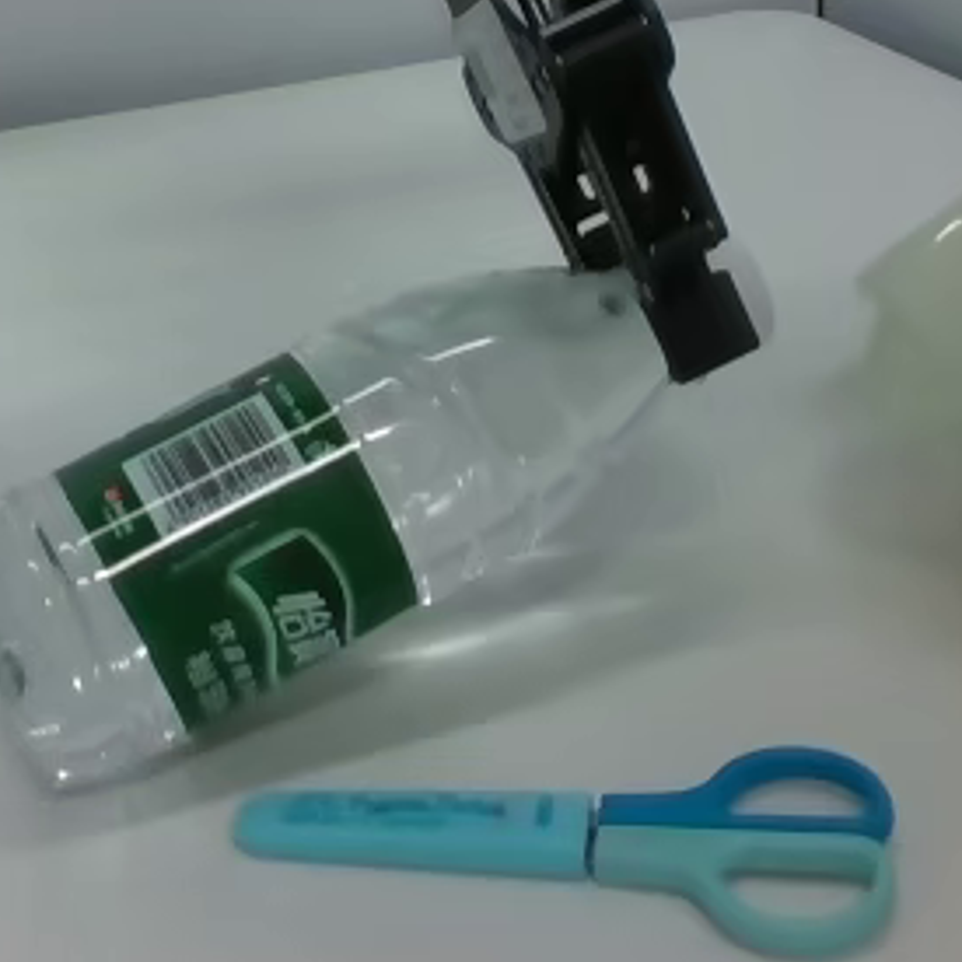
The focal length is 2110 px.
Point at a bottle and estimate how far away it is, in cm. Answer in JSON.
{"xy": [379, 470], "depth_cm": 42.5}
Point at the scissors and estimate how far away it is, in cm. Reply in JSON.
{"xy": [690, 841], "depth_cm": 39.3}
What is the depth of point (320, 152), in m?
0.799
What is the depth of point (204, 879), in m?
0.404
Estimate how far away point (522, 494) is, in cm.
43.9
